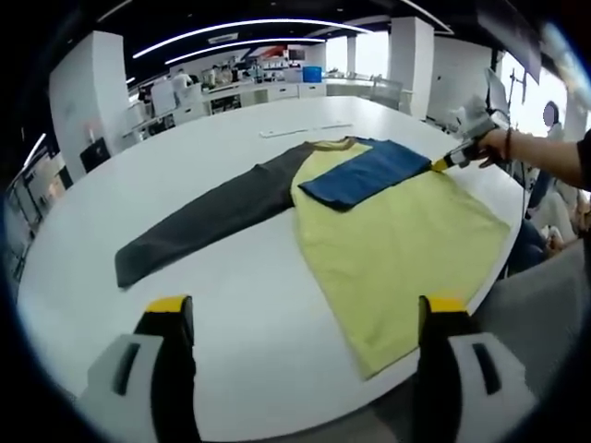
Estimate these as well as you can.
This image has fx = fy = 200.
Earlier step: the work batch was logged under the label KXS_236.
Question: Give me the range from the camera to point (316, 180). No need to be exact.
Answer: 33 centimeters

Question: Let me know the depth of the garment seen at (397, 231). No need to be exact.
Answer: 24 centimeters

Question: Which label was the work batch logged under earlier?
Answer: KXS_236

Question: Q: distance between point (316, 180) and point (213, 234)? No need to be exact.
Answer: 19 centimeters

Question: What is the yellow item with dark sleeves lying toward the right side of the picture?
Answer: A long-sleeved shirt

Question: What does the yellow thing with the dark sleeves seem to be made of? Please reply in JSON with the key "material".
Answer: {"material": "fabric"}

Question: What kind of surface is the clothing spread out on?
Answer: A white tabletop

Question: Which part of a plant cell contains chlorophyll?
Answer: The chloroplast

